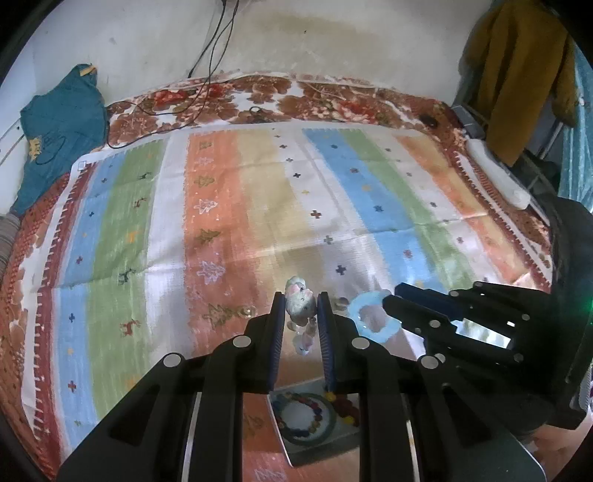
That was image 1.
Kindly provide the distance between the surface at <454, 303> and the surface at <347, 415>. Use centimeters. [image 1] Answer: 20 centimetres
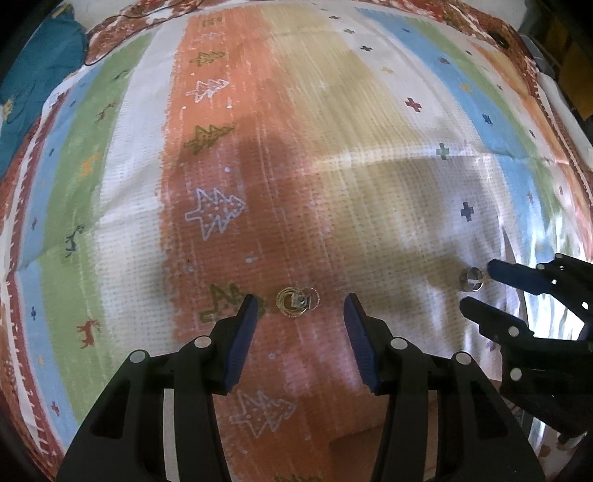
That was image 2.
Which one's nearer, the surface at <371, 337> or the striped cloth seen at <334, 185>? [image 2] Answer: the surface at <371, 337>
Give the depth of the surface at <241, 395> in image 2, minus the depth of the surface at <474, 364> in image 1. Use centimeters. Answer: 3 centimetres
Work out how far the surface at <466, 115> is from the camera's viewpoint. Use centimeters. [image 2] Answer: 18 centimetres
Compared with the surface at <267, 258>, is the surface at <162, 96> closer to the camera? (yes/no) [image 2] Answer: no
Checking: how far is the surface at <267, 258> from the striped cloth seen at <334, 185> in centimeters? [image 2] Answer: 7 centimetres
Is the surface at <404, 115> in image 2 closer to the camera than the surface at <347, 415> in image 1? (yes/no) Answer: yes
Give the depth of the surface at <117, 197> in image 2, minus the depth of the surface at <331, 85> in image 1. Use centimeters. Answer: -60 centimetres
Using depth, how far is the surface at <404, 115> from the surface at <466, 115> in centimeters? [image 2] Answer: 10 centimetres
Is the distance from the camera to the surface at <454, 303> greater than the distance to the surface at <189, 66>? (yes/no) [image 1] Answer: no
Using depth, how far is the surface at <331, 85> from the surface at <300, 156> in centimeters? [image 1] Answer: 50 centimetres
